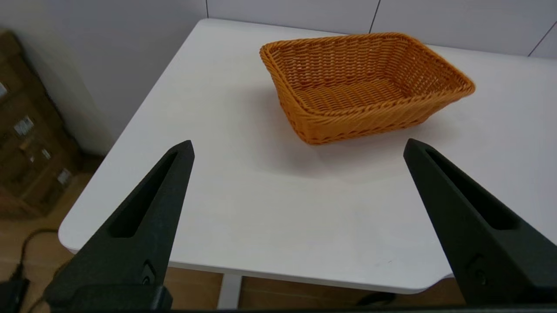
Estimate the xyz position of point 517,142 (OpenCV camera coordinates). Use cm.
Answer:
(40.9, -3.1, 48.4)

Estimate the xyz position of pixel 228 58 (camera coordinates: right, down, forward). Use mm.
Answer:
(-108, -204, 558)

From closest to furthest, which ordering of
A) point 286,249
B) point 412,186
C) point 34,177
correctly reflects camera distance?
point 286,249 < point 412,186 < point 34,177

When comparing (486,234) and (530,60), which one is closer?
(486,234)

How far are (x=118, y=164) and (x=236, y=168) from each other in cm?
15.3

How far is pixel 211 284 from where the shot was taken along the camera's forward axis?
0.897 m

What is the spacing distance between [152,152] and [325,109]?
28.1 centimetres

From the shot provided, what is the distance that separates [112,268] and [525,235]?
103 millimetres

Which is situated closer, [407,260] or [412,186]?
[407,260]

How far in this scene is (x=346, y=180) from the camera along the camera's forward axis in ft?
1.277

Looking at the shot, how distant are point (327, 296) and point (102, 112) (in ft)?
3.065

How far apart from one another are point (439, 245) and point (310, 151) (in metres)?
0.205

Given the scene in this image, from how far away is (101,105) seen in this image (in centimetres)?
88.3

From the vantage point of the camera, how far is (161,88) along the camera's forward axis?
47.4cm

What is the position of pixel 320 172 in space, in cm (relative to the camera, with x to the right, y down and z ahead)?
(5.3, 1.7, 39.4)

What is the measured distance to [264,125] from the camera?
442 millimetres

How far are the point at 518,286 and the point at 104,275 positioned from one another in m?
0.095

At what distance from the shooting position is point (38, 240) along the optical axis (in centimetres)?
94.7

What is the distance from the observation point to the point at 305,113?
34.2cm

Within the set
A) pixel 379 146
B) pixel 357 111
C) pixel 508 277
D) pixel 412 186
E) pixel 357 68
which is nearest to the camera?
pixel 508 277

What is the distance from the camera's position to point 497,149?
1.527ft

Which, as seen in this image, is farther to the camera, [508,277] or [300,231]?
[300,231]

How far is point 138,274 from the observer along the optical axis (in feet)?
0.225
